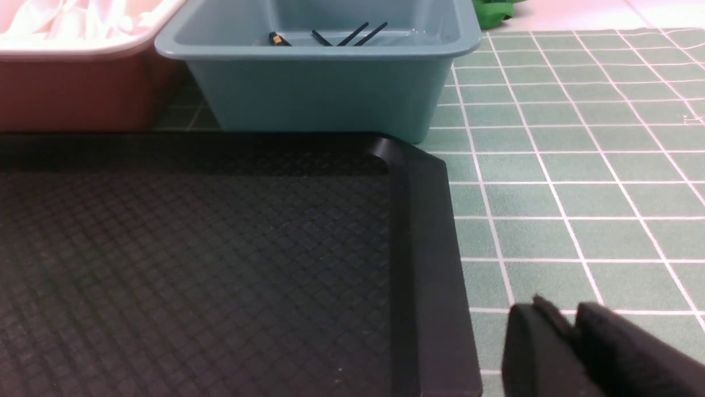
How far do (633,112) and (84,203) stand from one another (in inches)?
17.70

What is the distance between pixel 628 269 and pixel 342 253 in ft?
0.565

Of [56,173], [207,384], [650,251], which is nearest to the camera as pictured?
[207,384]

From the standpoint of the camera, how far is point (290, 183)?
38.3 cm

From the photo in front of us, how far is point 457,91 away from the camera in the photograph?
49.7cm

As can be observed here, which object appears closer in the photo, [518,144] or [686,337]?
[686,337]

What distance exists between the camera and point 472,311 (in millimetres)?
289

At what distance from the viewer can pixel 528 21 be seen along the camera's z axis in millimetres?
636

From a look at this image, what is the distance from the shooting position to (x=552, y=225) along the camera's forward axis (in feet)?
1.124

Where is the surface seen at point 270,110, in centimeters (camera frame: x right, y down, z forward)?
(-6.2, -6.7, 40.1)

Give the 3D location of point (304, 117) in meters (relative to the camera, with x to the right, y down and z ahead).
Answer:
(-0.037, -0.062, 0.405)

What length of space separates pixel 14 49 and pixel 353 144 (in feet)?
0.799

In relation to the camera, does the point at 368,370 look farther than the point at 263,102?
No

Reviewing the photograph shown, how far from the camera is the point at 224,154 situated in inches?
15.96

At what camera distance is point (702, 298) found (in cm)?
29.1

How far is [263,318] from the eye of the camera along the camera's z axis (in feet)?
0.938

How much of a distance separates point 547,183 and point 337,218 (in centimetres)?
15.6

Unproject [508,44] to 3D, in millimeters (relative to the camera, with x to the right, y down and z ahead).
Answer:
(174, -171, 582)

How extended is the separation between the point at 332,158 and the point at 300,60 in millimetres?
82

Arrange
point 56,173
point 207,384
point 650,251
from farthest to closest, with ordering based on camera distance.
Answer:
point 56,173, point 650,251, point 207,384

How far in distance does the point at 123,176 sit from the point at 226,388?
0.211m

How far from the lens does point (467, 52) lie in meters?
0.347

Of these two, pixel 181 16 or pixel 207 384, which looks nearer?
pixel 207 384
